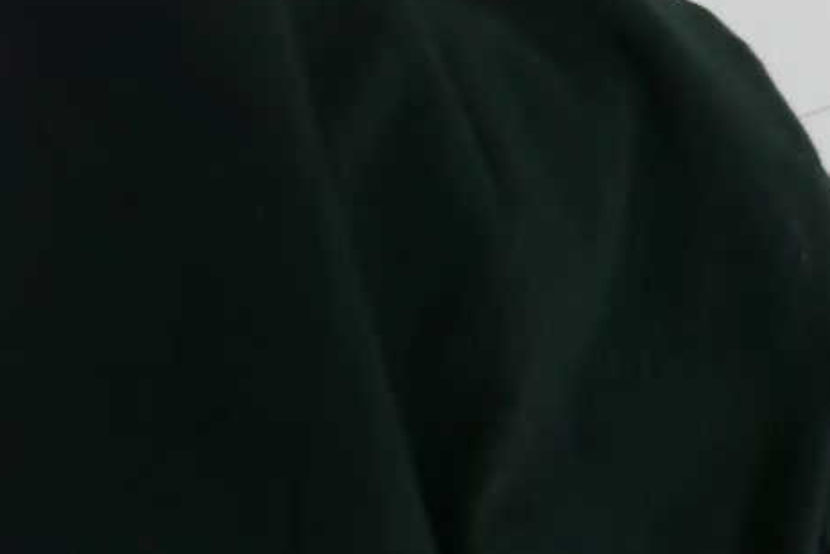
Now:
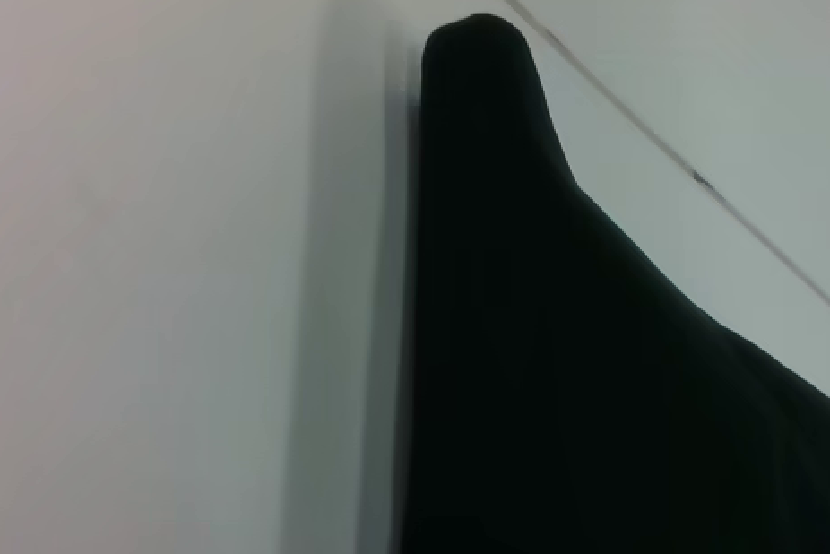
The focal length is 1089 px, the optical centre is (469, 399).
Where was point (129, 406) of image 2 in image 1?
out of view
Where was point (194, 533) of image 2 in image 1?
out of view
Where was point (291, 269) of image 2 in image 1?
out of view
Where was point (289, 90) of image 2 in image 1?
out of view
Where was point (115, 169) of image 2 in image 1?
out of view
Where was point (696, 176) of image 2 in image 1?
out of view
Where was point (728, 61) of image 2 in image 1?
out of view
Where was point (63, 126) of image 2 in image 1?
out of view
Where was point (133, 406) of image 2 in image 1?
out of view
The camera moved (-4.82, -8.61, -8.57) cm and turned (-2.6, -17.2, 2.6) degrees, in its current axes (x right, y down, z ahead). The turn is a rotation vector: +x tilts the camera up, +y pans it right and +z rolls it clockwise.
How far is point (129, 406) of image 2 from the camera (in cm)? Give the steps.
Same point in image 1: out of view, so can't triangulate
Estimated depth ≈ 17.5 cm
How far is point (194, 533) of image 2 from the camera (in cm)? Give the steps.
Same point in image 1: out of view, so can't triangulate
Estimated depth ≈ 17.8 cm
